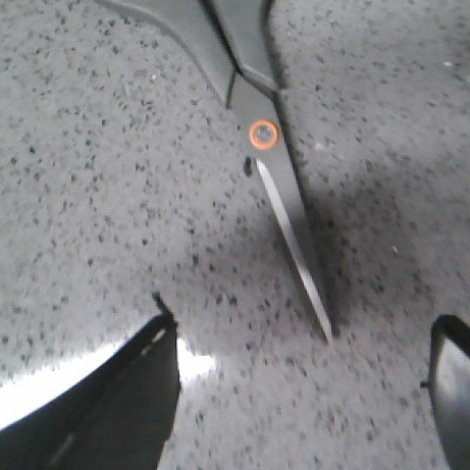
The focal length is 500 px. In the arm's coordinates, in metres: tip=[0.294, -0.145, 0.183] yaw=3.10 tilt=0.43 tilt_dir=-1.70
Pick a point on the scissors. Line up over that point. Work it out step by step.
Scissors: pixel (256, 112)
Going straight down, the gripper lands at: (304, 310)
Offset right in the picture ≈ -0.016 m
Offset up in the picture ≈ 0.075 m
Picture right, in the arm's axes = (cos(yaw), sin(yaw)) = (cos(3.10), sin(3.10)) = (-0.999, 0.042)
Picture up, in the arm's axes = (-sin(yaw), cos(yaw)) = (-0.042, -0.999)
Move = offset right * picture right + offset up * picture up = -0.016 * (-0.999, 0.042) + 0.075 * (-0.042, -0.999) = (0.013, -0.076) m
New position = tip + move = (0.294, -0.145) + (0.013, -0.076) = (0.307, -0.221) m
Length of the move = sqrt(0.013^2 + (-0.076)^2) = 0.077 m
Lined up to begin with (within 0.02 m)? 0.077 >= 0.02, so no
